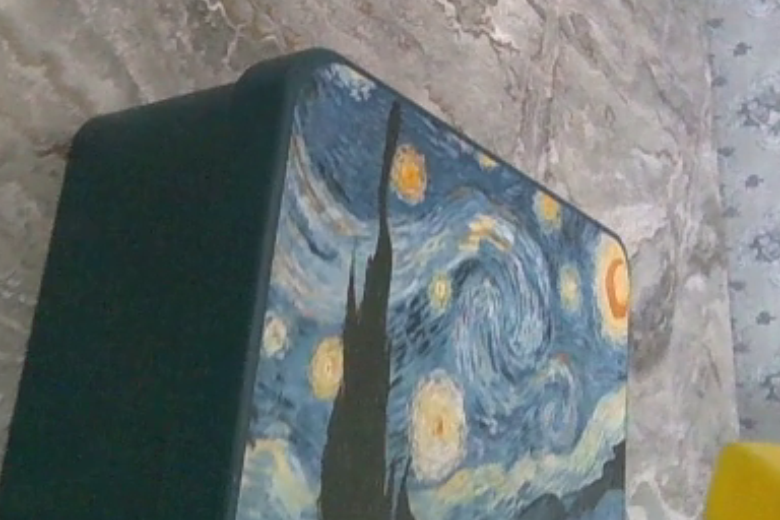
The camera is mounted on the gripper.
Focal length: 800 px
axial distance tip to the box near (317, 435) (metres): 0.042
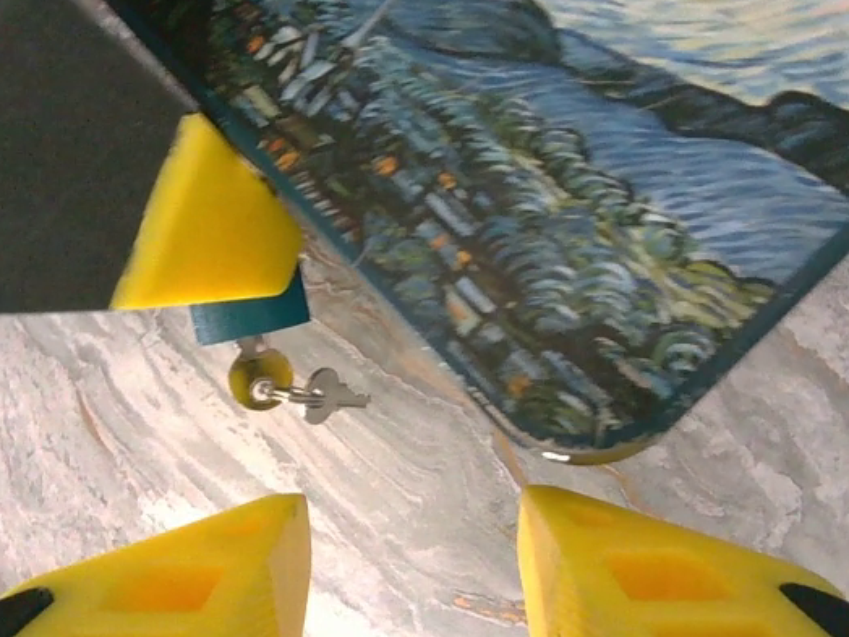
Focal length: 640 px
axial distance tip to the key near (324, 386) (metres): 0.079
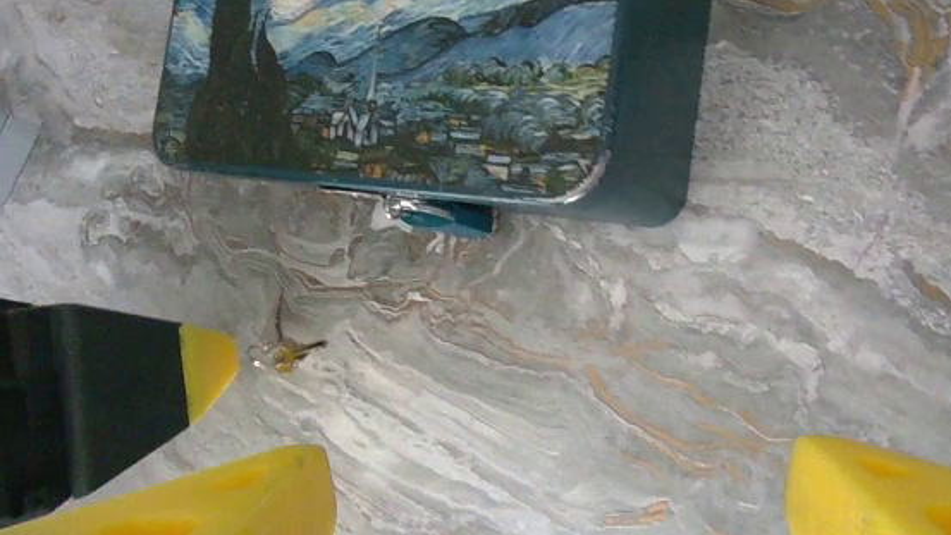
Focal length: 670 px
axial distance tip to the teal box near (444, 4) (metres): 0.118
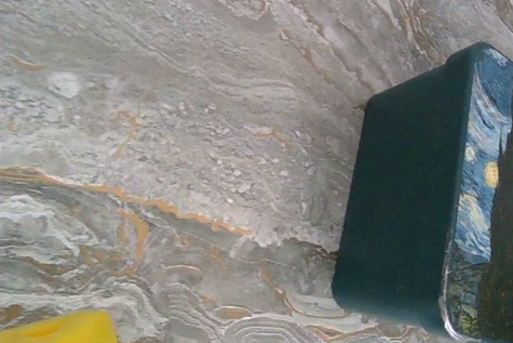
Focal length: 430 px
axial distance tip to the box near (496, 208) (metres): 0.087
